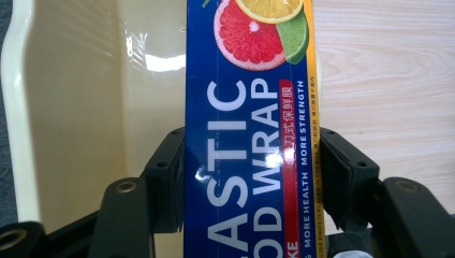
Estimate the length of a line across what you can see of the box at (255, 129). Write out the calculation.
True size ≈ 5.1 cm
Edge pixels: (185, 129), (319, 129)
Size in pixels = 319 - 185 = 134 px
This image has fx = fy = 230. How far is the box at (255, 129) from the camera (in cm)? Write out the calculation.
Distance from the camera = focal length · true size / size in pixels = 230 · 5.1 / 134 = 8.8 cm
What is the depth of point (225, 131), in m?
0.087
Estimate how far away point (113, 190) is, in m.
0.064
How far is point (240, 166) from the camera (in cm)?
8.6
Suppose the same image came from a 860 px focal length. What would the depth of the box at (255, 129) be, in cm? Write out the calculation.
Distance from the camera = focal length · true size / size in pixels = 860 · 5.1 / 134 = 32.7 cm
